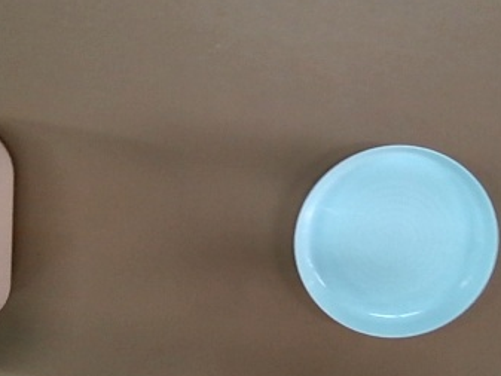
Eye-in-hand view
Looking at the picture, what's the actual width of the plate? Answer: 0.184 meters.
